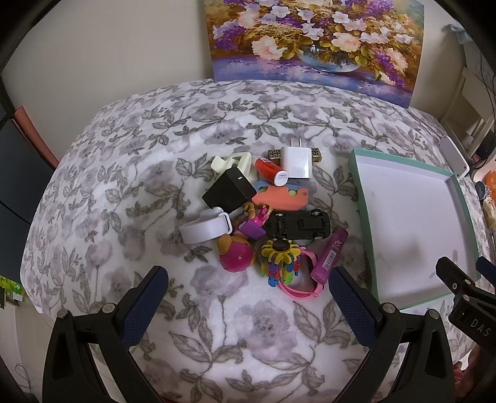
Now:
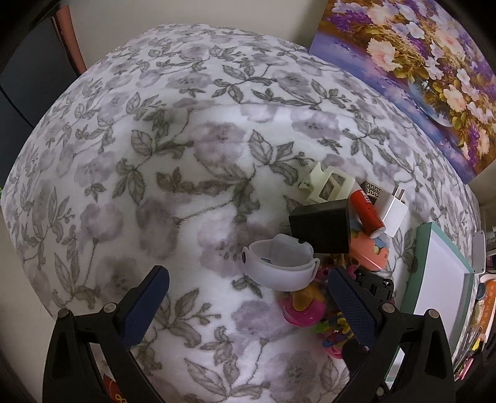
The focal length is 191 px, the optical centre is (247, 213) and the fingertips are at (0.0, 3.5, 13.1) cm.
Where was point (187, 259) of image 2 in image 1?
[153, 253]
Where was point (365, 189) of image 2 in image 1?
[269, 156]
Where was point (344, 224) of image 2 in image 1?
[229, 182]
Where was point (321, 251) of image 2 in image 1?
[232, 210]
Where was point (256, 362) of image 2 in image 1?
[222, 319]
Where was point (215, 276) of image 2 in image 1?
[173, 258]
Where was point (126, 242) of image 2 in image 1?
[115, 258]
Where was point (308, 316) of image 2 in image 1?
[237, 257]
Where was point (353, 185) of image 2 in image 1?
[251, 157]
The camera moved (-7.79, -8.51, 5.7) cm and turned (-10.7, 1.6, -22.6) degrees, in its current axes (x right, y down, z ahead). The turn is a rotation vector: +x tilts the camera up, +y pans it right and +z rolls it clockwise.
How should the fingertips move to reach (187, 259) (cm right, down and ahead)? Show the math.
In image 1: (153, 253)
Lens distortion: large, but it mostly cancels out here
With the camera's turn undone = (153, 253) rotated by (10.7, -1.6, 22.6) degrees = (145, 178)
Disparity in y = 178 - 259 = -81 px
Pixels from centre = 178 - 213 = -35 px
Depth = (focal length * move down - pixels from centre * move ahead) / disparity = (191 * (-8.51) - (-35) * 5.7) / (-81) = (-1625.41 - (-199.5)) / (-81) = -1425.91 / (-81) = 17.6 cm
Right of the camera ≈ -5.8 cm
Down from the camera ≈ 4.5 cm
Offset = (right, down, depth) - fingertips = (-5.8, 4.5, 17.6) - (0.0, 3.5, 13.1) = (-5.8, 1.0, 4.5) cm
Is that point where the fingertips would close? no
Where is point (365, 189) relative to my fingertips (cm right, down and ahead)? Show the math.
In image 1: (269, 156)
Lens distortion: too large to triangulate
Depth by eye ≈ 19.7 cm
Right of the camera ≈ 14.3 cm
Down from the camera ≈ -2.9 cm
Offset = (right, down, depth) - fingertips = (14.3, -2.9, 19.7) - (0.0, 3.5, 13.1) = (14.3, -6.4, 6.6) cm
Is that point where the fingertips would close? no
